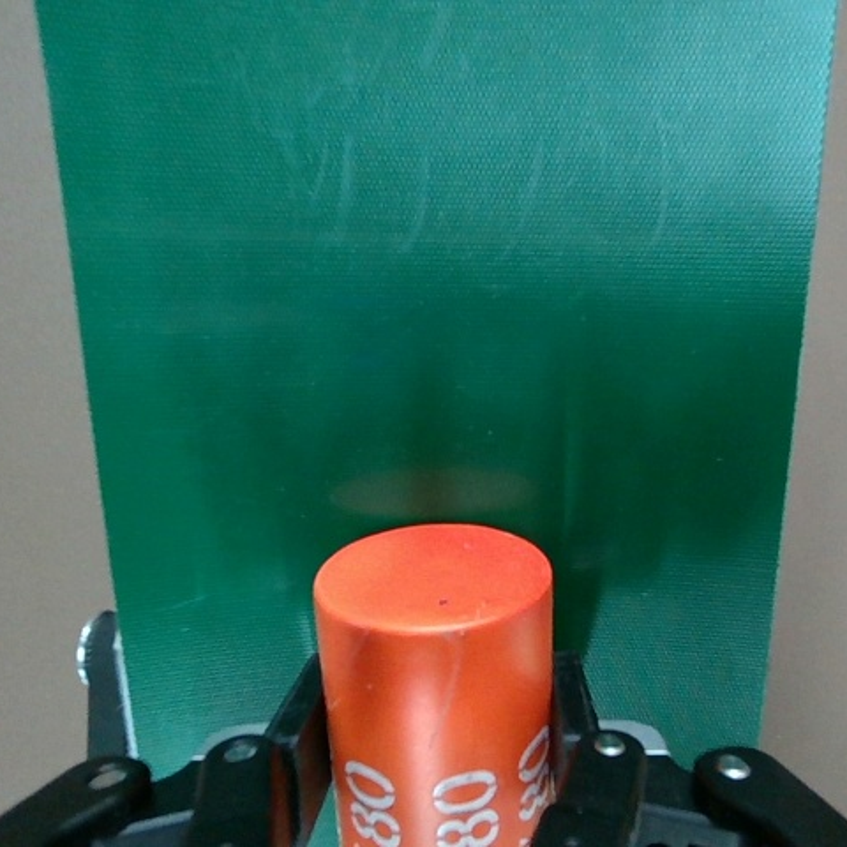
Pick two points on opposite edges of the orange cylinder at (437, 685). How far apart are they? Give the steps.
Real size ≈ 4.1 cm
Endpoints: (323, 685), (551, 685)
Size in the image = 551 - 323 = 228 px
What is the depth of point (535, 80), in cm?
12.8
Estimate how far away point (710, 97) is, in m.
0.131
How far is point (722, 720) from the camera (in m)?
0.162
